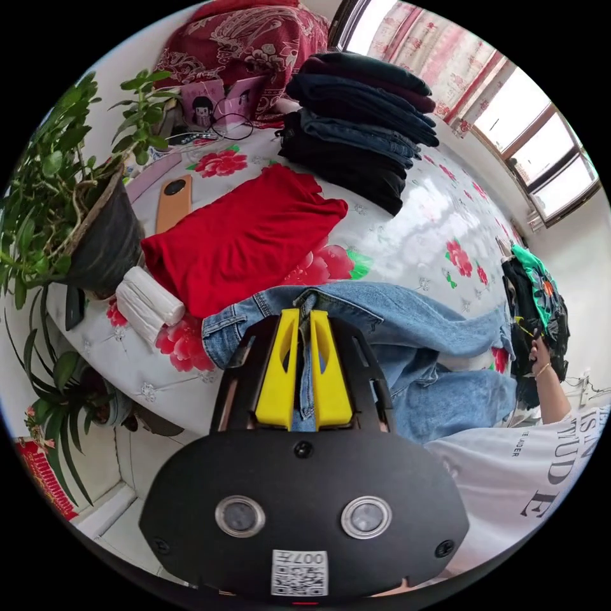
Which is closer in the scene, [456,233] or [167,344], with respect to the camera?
[167,344]

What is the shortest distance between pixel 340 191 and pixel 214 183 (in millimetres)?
315

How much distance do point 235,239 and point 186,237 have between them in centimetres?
9.0

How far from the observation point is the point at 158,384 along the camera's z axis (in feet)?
0.711

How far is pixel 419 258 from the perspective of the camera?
400 millimetres

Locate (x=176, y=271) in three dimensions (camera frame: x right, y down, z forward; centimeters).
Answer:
(-21.2, -6.3, 24.3)

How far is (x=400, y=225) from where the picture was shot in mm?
415

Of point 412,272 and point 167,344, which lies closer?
point 167,344

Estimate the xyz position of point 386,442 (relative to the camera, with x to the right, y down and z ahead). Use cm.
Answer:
(2.6, 4.4, 4.6)

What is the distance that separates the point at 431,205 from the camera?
50.2 centimetres

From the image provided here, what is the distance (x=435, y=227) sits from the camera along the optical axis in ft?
1.525

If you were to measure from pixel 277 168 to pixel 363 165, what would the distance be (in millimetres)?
217

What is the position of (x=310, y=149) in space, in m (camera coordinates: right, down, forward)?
(0.011, -0.376, 0.319)

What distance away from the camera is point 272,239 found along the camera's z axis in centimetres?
30.0

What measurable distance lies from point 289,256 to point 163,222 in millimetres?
284

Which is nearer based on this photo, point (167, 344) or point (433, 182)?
point (167, 344)

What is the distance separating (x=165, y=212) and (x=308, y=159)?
35.0cm

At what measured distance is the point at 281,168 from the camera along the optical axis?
0.333 metres

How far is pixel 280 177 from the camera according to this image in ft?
1.079

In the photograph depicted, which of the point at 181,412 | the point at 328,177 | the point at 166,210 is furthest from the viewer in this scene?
the point at 328,177

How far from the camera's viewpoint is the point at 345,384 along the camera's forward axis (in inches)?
2.90

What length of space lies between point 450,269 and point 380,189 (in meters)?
0.308

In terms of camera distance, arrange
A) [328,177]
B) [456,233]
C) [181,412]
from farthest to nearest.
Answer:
[456,233], [328,177], [181,412]
